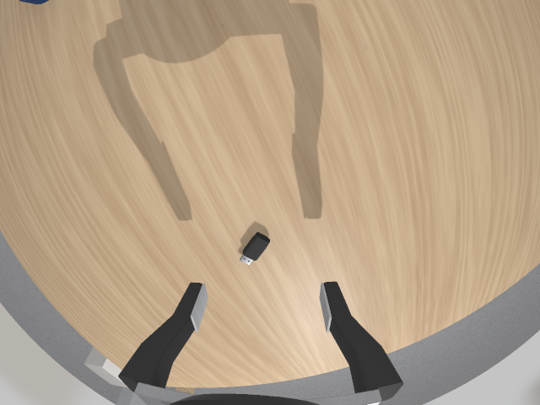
Which is nearer to us in this shot, the spot at pixel (452,284) or the spot at pixel (267,189)?

the spot at pixel (267,189)

What depth would a depth sensor at the camera report for the plug at (255,248)?

about 15.3 cm

How far off is the spot at pixel (306,353) from whoever took this picture?

about 21.8 cm

Depth of the spot at pixel (169,32) from the viewer?

about 10.4 cm

Estimate the camera's range to the spot at pixel (365,137).

about 12.8 cm

